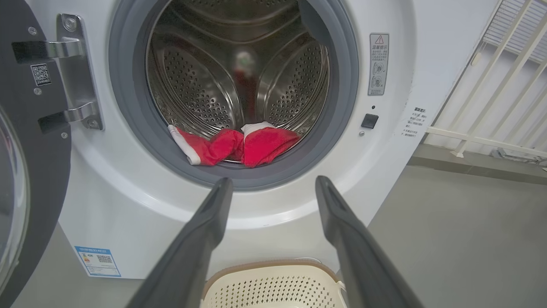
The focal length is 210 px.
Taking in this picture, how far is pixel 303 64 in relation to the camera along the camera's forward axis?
1.786 ft

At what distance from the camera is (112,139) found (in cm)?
30.9

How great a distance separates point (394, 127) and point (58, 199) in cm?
48.1

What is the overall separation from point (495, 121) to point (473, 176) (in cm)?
33.9

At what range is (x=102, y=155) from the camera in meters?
0.319

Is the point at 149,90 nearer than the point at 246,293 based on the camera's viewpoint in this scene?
Yes

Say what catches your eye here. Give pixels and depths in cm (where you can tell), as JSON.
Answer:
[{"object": "grey rubber ring", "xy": [238, 179]}, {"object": "steel hinge", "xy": [75, 80], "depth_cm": 24.8}]

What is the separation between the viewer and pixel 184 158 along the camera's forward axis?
0.362m

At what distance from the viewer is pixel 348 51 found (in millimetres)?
273

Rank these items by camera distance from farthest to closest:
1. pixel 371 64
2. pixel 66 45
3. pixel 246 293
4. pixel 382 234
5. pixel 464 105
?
pixel 464 105 → pixel 382 234 → pixel 246 293 → pixel 371 64 → pixel 66 45

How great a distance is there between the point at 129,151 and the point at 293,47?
1.410 feet

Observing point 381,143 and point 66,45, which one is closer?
point 66,45

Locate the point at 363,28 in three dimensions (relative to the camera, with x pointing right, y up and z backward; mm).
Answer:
(115, 160, -261)

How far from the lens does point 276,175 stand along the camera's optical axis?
37.9 centimetres

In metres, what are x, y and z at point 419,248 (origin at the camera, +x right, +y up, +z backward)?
(0.518, -0.336, -0.742)

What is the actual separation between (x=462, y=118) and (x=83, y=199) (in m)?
1.665

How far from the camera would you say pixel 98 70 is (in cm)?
25.6

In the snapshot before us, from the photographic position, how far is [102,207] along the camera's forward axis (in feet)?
1.178
